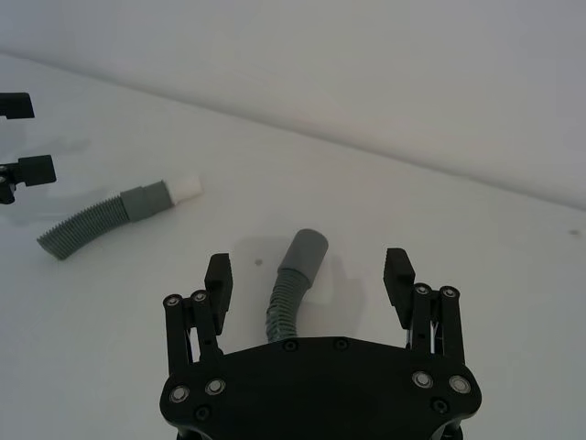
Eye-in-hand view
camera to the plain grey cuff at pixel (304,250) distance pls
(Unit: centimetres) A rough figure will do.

26

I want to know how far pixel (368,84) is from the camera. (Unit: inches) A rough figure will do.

14

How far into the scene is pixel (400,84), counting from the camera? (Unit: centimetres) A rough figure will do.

34

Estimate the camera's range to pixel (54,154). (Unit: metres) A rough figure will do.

0.36

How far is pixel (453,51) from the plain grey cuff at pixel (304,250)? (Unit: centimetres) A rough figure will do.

21

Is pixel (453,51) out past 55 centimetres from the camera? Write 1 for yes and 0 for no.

0

